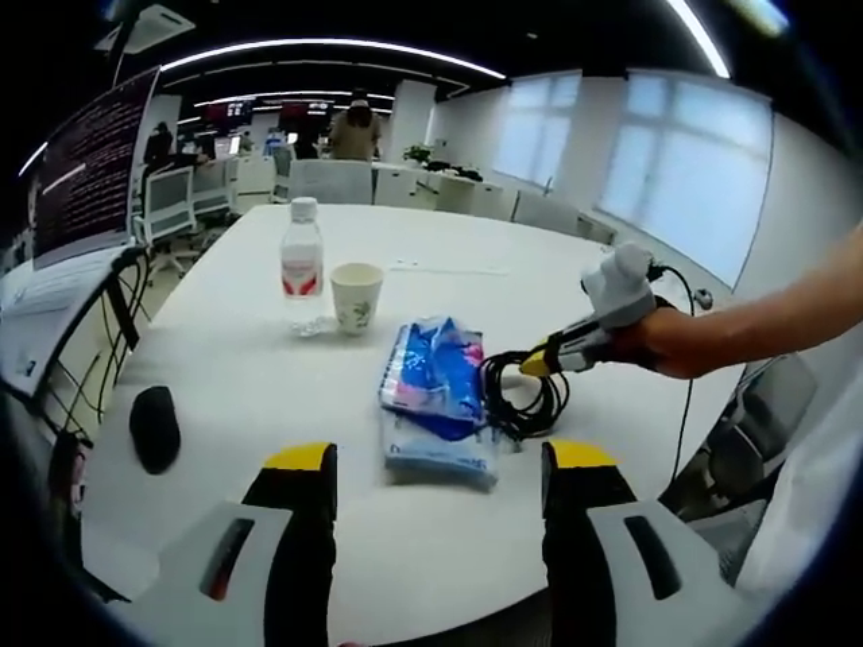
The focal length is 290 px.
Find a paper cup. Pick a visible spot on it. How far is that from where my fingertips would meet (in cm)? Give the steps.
Where the fingertips would meet: pixel (435, 431), depth ≈ 12.4 cm
Paper cup: pixel (355, 295), depth ≈ 33.4 cm
Forward = object depth - fingertip depth = 33.4 - 12.4 = 21.0 cm
Right of the fingertips ≈ -10.1 cm
Down from the fingertips ≈ -8.1 cm
Total distance = √(forward² + right² + down²) = √(21.0² + (-10.1)² + (-8.1)²) = 24.7 cm
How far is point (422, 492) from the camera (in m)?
0.214
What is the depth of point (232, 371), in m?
0.267
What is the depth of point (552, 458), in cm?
8.8
